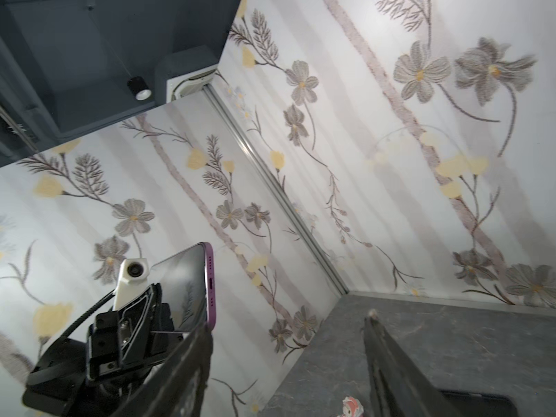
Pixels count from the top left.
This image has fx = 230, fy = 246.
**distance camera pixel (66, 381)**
Close to 307 millimetres.

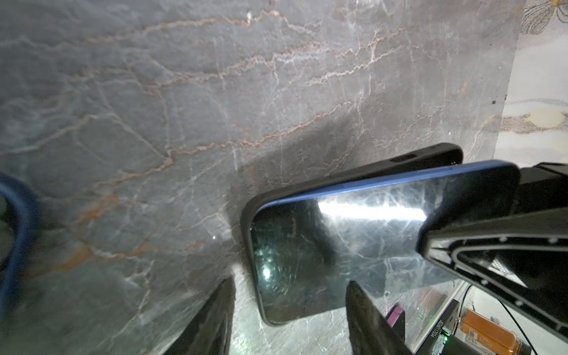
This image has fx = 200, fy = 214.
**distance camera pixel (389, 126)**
Close to 159 millimetres.

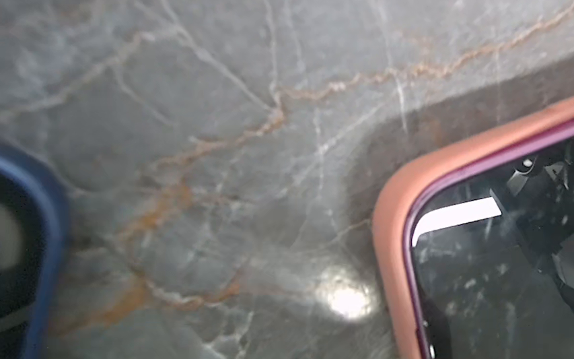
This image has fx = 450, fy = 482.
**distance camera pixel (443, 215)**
Close to 86 millimetres.

